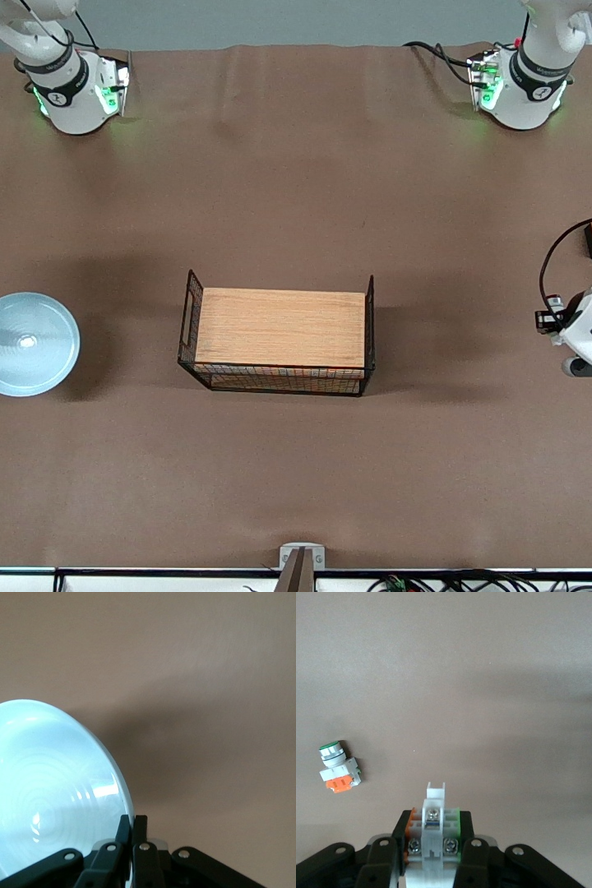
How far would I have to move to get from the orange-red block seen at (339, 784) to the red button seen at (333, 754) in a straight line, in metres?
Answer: 0.039 meters
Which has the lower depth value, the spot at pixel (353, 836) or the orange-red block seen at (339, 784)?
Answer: the orange-red block seen at (339, 784)
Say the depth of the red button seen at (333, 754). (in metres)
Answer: 0.307 meters
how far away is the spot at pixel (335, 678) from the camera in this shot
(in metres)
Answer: 0.301 meters
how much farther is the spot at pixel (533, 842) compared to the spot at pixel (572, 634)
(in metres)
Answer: 0.082 meters
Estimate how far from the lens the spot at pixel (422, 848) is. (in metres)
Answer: 0.122 meters
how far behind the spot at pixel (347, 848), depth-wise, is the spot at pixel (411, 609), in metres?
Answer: 0.163 meters
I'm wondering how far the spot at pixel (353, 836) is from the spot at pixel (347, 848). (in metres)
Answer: 0.289 meters
